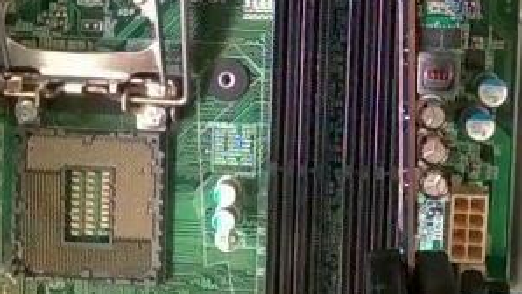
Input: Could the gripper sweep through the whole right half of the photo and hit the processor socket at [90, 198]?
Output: no
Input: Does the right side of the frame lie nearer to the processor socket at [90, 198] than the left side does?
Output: no
